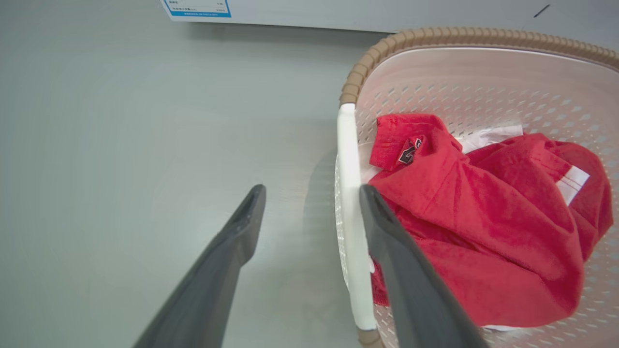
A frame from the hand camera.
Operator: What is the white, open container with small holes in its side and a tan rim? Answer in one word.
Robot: Basket
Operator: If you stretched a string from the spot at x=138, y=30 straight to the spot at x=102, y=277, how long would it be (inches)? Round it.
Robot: It comes to 13 in.
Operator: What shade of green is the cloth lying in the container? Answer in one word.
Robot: Red
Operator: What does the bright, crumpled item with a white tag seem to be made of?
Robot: It seems to be made of fabric.
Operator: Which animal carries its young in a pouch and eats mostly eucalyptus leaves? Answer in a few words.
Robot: The koala
